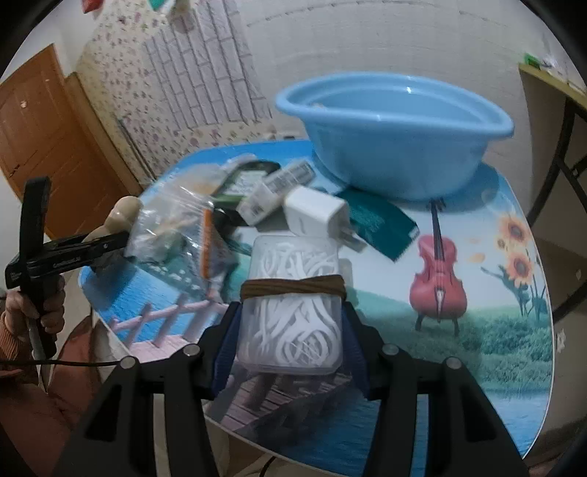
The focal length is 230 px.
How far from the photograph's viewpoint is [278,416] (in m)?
0.102

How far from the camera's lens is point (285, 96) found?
19.2cm

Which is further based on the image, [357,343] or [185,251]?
[185,251]

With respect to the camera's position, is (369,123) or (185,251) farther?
(185,251)

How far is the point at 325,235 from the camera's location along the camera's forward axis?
153 mm

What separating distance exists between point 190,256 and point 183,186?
5.59 inches

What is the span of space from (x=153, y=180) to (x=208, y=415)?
4.867ft

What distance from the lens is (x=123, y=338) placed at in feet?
0.503

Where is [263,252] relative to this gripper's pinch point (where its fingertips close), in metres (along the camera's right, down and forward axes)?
(-0.018, -0.034, 0.007)

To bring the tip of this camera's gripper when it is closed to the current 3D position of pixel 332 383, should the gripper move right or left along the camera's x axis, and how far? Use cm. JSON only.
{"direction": "right", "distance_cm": 2.2}

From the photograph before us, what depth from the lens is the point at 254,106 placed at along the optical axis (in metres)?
0.753

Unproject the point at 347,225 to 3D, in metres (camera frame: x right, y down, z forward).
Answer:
(0.042, -0.017, 0.164)

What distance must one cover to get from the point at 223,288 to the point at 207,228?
0.048m

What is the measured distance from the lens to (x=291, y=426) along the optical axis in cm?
9.6

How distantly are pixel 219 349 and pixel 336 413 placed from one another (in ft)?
0.250

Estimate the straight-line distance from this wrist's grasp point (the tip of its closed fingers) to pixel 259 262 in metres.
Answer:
0.034

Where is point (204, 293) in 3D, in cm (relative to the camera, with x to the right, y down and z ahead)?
(-7.0, 3.7, 17.0)

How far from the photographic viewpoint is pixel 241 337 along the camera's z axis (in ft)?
0.353

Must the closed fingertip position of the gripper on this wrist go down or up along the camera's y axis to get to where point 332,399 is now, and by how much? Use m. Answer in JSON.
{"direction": "down", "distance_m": 0.048}

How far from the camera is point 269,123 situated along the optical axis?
796 millimetres

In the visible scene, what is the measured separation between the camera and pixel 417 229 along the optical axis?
163 mm

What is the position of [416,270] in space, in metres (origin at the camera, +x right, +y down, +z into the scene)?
(0.091, 0.017, 0.144)

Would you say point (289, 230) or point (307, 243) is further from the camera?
point (289, 230)

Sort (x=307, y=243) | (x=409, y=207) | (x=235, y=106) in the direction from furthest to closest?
(x=235, y=106) > (x=409, y=207) > (x=307, y=243)

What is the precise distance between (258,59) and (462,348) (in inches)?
34.99

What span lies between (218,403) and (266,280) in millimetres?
86

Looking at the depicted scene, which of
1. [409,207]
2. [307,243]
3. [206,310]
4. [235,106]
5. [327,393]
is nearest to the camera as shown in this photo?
[327,393]
